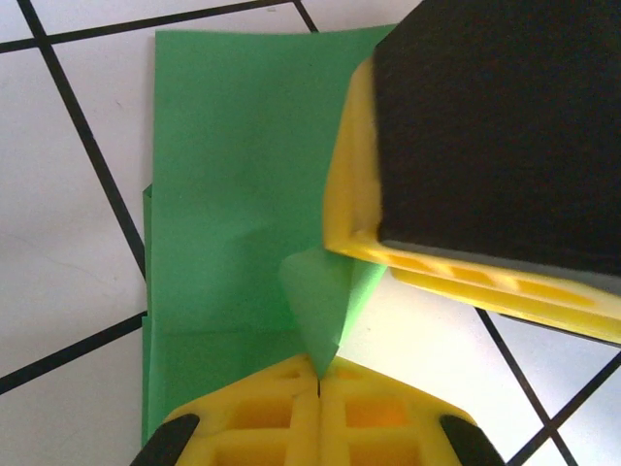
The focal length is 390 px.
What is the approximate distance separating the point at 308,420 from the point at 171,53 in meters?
0.134

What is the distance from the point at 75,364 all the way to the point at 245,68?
11.6cm

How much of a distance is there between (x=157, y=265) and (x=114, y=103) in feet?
0.193

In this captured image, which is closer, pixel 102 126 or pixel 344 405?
pixel 344 405

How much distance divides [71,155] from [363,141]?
101 millimetres

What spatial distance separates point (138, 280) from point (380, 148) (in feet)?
0.284

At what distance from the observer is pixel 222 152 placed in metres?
0.135

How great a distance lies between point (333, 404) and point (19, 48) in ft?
0.482

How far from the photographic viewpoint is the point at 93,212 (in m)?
0.117

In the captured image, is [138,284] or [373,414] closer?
[373,414]

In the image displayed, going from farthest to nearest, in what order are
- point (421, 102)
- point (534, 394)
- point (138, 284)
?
point (534, 394) > point (138, 284) > point (421, 102)

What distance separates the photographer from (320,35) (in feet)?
0.539

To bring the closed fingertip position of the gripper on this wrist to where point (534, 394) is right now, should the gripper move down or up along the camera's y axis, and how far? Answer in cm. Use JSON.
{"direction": "down", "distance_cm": 2.5}

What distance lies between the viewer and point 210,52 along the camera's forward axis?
0.145m

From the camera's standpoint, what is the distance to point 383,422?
7.3 centimetres

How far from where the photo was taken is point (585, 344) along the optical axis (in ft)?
0.509

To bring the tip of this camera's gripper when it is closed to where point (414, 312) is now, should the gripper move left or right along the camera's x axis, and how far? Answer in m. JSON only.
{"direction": "right", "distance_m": 0.037}

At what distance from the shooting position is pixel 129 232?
0.118 meters

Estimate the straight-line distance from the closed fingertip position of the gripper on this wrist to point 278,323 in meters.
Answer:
0.030

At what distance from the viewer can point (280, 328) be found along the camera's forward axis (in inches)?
4.75

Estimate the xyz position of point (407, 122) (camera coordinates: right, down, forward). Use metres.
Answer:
(0.015, -0.017, 0.058)

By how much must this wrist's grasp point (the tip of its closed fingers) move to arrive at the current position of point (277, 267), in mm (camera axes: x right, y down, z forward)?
(-12, -24, 34)

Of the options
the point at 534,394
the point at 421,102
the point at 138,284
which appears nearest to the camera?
the point at 421,102

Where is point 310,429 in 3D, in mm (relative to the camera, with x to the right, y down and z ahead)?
(0, 31, 61)

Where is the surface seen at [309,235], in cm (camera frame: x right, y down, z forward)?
(0.0, 0.0, 13.4)

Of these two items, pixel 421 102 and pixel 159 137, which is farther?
pixel 159 137

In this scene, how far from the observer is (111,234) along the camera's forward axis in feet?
0.381
